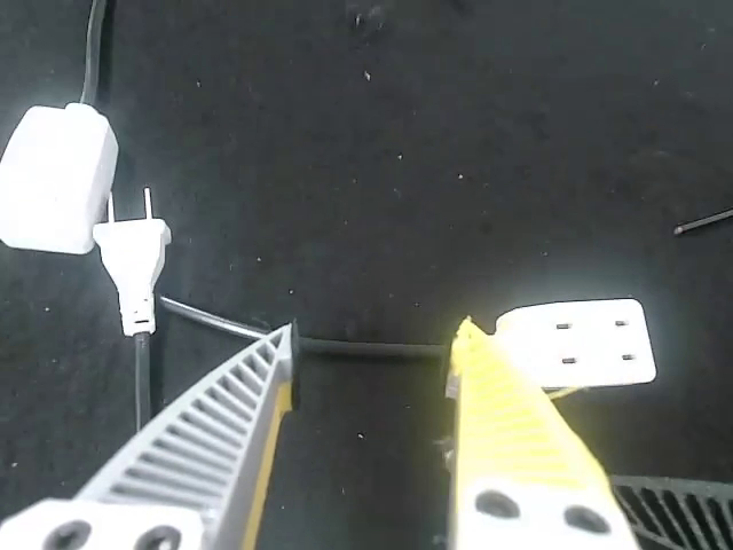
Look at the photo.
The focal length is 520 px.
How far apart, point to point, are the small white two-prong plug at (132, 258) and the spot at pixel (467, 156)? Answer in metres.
It comes to 0.145 m.
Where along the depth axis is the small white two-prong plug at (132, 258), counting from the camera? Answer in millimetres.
Maybe 180 mm.
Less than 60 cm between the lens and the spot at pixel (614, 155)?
yep
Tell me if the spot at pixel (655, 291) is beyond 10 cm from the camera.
yep
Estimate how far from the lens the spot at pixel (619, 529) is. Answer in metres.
I'd say 0.070 m.
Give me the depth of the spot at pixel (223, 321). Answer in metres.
About 0.189 m from the camera.
